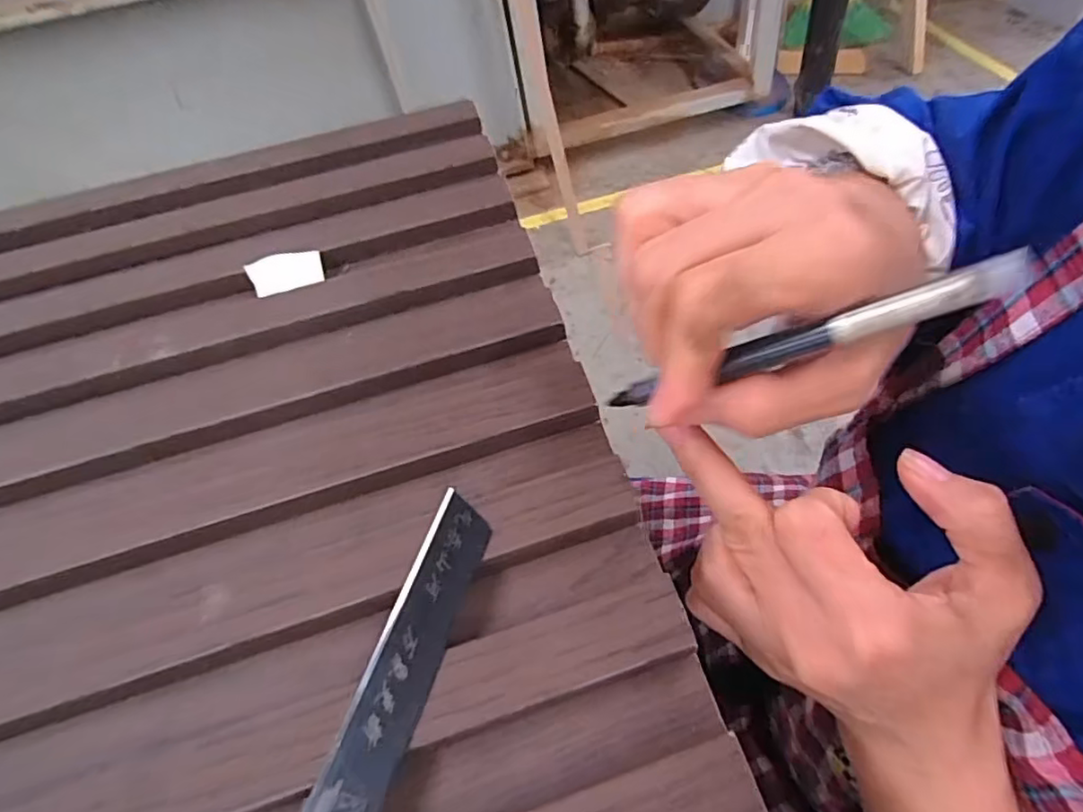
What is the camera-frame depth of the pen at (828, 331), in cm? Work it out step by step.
Opposite edges: (609, 407), (1039, 264)
Real size across the line of sight ≈ 13.0 cm
Apparent size = √((1039 - 609)² + (407 - 264)²) = 453 px
Focal length ≈ 600 px
Depth = focal length · real size / apparent size = 600 · 13.0 / 453 = 17.2 cm
